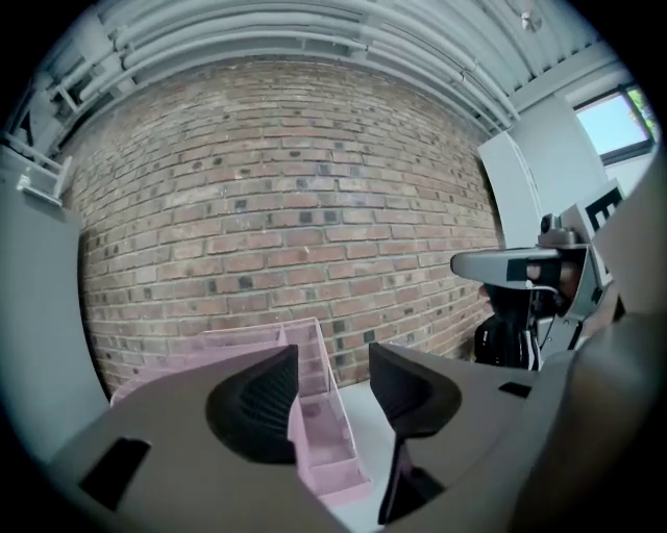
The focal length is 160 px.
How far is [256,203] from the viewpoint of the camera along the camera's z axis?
17.16 inches

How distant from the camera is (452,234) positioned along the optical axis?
63.4 cm

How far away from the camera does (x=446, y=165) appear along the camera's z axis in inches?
26.29

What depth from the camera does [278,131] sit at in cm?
45.7

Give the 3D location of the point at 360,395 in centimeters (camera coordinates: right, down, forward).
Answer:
(8.9, 41.4, 42.2)

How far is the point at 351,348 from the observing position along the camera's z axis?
0.485 meters

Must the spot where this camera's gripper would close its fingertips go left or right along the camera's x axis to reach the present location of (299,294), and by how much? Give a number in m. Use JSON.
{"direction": "left", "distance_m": 0.106}

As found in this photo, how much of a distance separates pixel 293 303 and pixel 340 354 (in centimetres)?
22.9

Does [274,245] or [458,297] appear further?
[458,297]

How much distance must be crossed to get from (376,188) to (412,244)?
0.250m

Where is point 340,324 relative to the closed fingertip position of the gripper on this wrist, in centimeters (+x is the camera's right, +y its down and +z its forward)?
(1.6, 12.8, 37.1)

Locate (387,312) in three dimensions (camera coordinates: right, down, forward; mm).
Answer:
(192, 161, 524)

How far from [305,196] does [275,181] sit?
0.363ft

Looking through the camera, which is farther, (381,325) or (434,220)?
(434,220)

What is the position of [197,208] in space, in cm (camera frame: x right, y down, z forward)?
(-42.6, -18.6, 38.9)

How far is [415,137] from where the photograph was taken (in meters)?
0.621

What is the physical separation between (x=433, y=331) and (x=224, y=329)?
775mm

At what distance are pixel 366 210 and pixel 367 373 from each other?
1.899 ft

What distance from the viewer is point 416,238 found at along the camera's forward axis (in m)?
0.572

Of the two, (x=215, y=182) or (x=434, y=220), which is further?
(x=434, y=220)

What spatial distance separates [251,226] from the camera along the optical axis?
0.431 metres

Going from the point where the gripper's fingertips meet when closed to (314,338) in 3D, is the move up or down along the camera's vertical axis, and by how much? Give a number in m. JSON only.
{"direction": "down", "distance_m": 0.166}

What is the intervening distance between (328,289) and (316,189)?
0.327 meters

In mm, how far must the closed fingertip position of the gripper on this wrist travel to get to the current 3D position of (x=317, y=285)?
365

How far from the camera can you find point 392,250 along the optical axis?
0.541 meters
